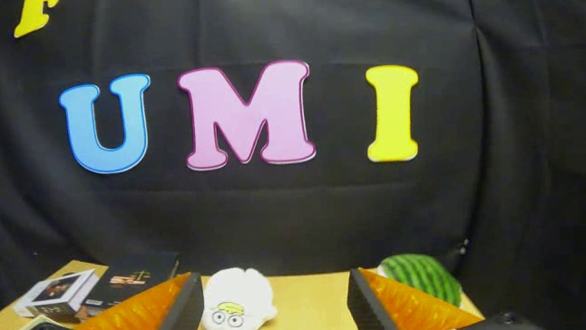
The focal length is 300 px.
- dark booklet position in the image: [132, 277]
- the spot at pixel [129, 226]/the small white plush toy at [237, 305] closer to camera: small white plush toy at [237, 305]
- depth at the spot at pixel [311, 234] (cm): 89
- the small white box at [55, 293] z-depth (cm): 47
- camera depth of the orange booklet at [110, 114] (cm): no orange booklet in this image
